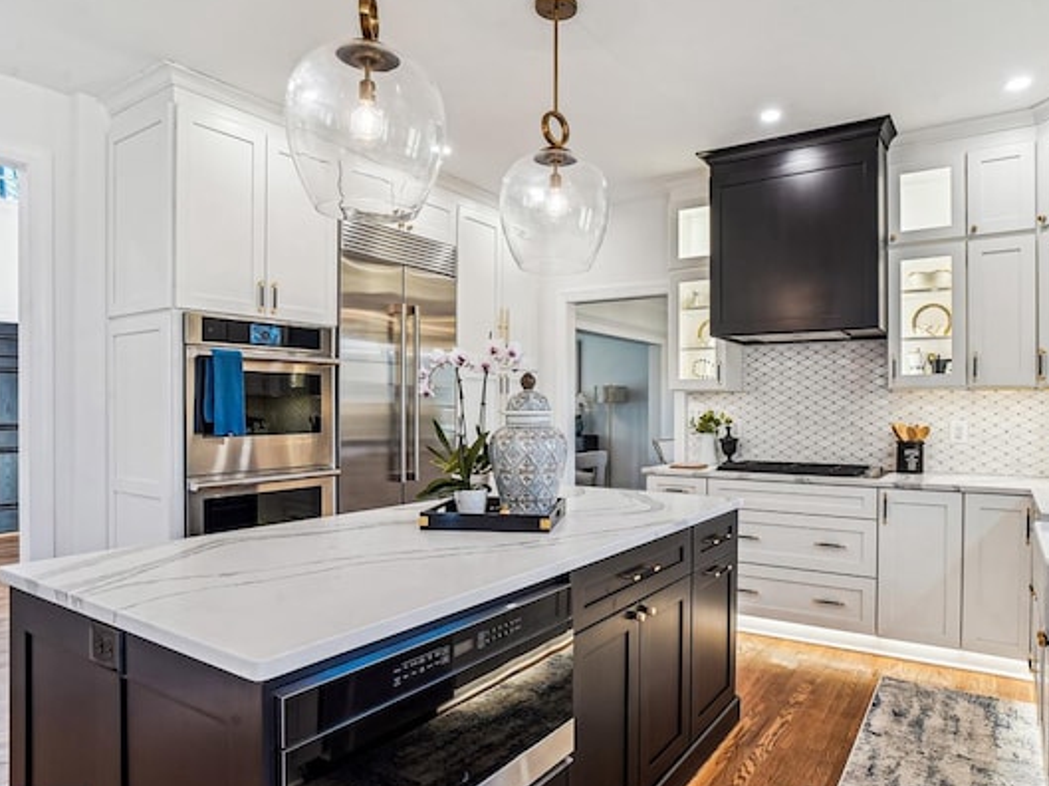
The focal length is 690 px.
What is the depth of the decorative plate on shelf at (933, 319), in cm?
385.2
